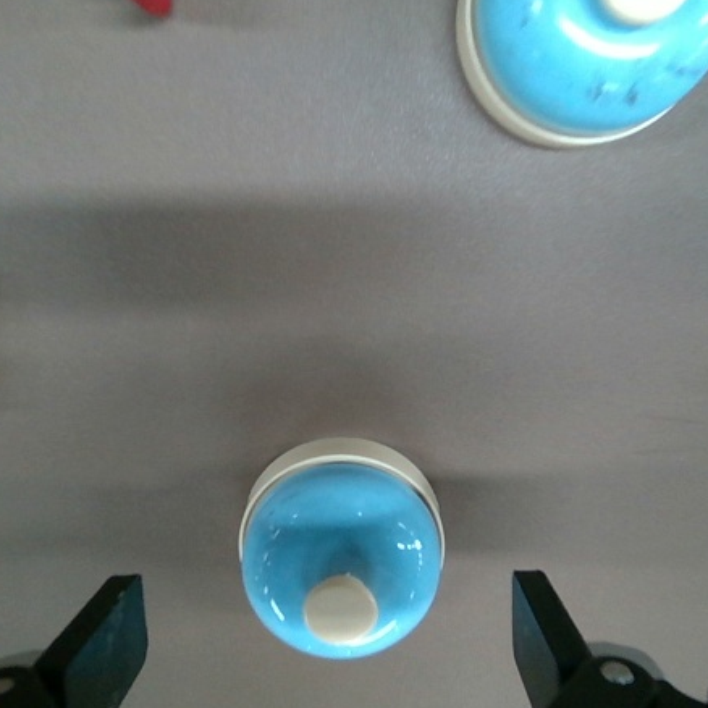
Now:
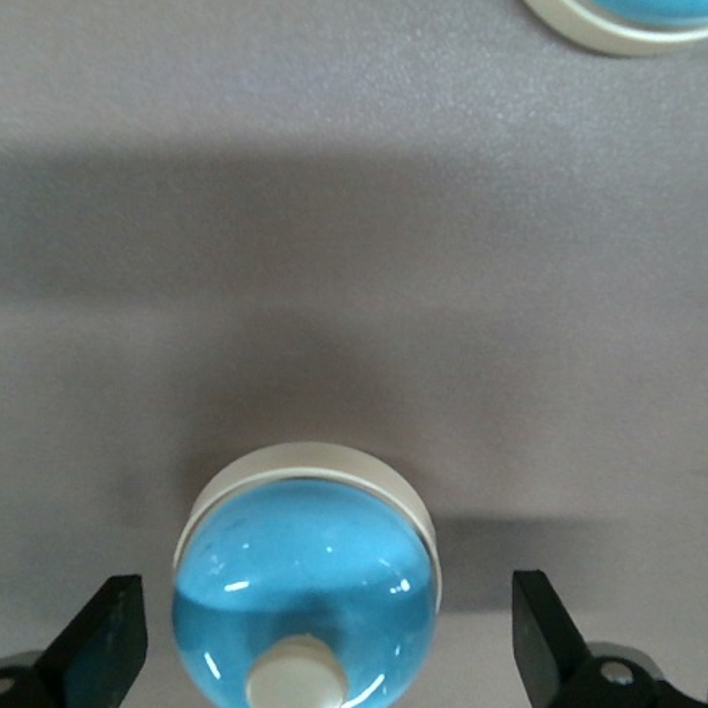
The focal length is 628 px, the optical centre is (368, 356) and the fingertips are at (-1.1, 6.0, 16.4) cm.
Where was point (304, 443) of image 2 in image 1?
[337, 437]
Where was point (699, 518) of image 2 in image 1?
[641, 488]
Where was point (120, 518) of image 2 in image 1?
[193, 497]
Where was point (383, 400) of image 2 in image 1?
[394, 403]
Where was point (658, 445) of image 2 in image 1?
[606, 432]
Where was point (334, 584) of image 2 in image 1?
[364, 539]
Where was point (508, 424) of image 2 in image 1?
[491, 419]
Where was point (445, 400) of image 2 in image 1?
[442, 402]
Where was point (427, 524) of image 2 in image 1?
[432, 498]
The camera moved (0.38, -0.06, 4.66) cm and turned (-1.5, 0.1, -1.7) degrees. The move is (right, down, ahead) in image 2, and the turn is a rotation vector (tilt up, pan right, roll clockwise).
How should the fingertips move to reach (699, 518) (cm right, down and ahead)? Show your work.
Match in image 1: (641, 488)
Lens distortion: small
With the camera's turn undone = (641, 488) rotated by (1.5, -0.1, 1.7) degrees = (634, 479)
Disparity in x = 634 - 699 = -65 px
Pixels from centre = 634 - 368 = 266 px
Depth = (focal length * move right - pixels from centre * move ahead) / disparity = (628 * 0.38 - 266 * 4.66) / (-65) = (238.64 - 1239.56) / (-65) = -1000.92 / (-65) = 15.4 cm
Right of the camera = (x - centre x) * depth / focal length = (699 - 368) * 15.4 / 628 = 8.1 cm
Down from the camera = (y - centre y) * depth / focal length = (518 - 356) * 15.4 / 628 = 4.0 cm
Offset = (right, down, depth) - fingertips = (8.1, 4.0, 15.4) - (-1.1, 6.0, 16.4) = (9.2, -2.0, -1.0) cm
Would the fingertips close on that exact spot? no
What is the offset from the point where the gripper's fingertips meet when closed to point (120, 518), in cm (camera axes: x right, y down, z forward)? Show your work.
Match in image 1: (193, 497)
Lens distortion: small
With the camera's turn undone = (193, 497) rotated by (1.5, -0.1, 1.7) degrees = (189, 475)
Disparity in x = 189 - 120 = 69 px
Pixels from centre = 189 - 368 = -179 px
Depth = (focal length * move right - pixels from centre * move ahead) / disparity = (628 * 0.38 - (-179) * 4.66) / 69 = (238.64 - (-834.14)) / 69 = 1072.78 / 69 = 15.5 cm
Right of the camera = (x - centre x) * depth / focal length = (120 - 368) * 15.5 / 628 = -6.1 cm
Down from the camera = (y - centre y) * depth / focal length = (518 - 356) * 15.5 / 628 = 4.0 cm
Offset = (right, down, depth) - fingertips = (-6.1, 4.0, 15.5) - (-1.1, 6.0, 16.4) = (-5.0, -2.0, -0.9) cm
Would the fingertips close on that exact spot? no
